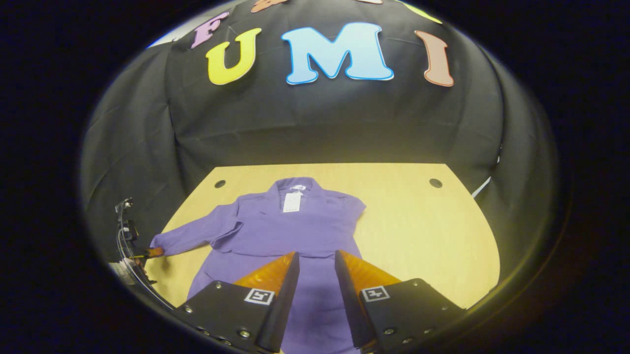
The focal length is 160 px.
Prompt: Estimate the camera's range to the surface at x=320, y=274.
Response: 26.4cm.

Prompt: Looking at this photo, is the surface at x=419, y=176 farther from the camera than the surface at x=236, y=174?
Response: No

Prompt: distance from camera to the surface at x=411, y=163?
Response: Around 60.3cm.

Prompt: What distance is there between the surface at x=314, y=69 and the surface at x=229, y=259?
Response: Somewhere around 67.7cm.

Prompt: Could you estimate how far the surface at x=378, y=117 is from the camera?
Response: It's about 49.4cm away.

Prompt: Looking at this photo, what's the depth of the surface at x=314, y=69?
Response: About 40.5cm from the camera.

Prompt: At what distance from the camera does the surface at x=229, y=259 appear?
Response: Approximately 29.5cm.

